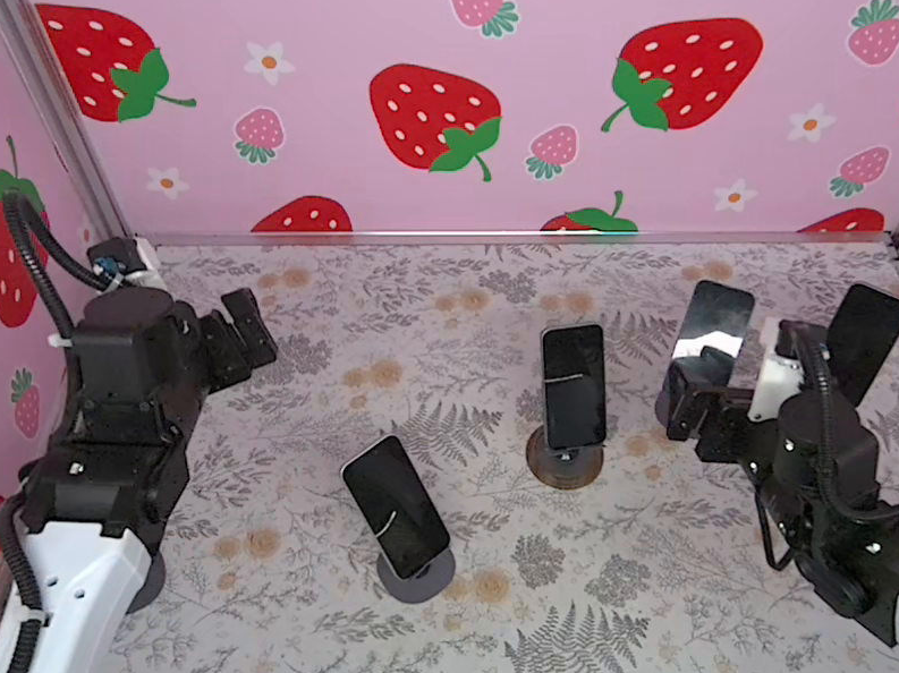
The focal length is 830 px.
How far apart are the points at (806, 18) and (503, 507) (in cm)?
69.9
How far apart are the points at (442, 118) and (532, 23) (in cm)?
17.8
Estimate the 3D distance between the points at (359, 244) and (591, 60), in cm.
43.1
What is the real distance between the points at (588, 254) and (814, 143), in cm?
34.6
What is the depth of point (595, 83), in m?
1.080
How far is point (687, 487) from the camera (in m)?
0.979
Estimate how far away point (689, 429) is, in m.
0.747
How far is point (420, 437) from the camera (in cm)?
101.9
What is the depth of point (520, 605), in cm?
89.2
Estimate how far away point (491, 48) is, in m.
1.035
